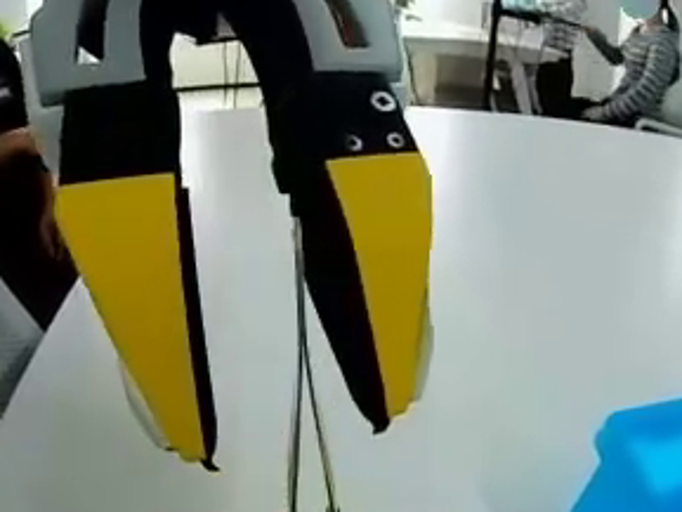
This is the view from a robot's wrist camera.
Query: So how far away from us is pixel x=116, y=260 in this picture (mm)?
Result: About 74 mm.
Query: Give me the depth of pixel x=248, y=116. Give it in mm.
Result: About 627 mm.
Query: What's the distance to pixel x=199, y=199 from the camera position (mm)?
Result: About 392 mm.
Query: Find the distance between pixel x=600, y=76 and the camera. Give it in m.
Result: About 3.691 m.
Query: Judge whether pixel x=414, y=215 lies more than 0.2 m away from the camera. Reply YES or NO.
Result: NO.
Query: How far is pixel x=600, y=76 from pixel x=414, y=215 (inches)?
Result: About 177.6 in.
